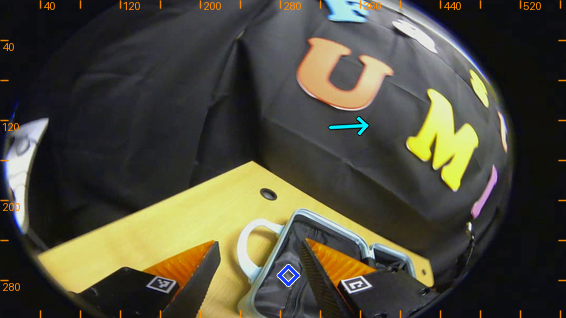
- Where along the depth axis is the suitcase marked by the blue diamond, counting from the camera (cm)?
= 17.7
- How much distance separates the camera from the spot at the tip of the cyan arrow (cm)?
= 46.1
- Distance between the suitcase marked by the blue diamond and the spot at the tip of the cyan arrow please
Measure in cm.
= 47.4
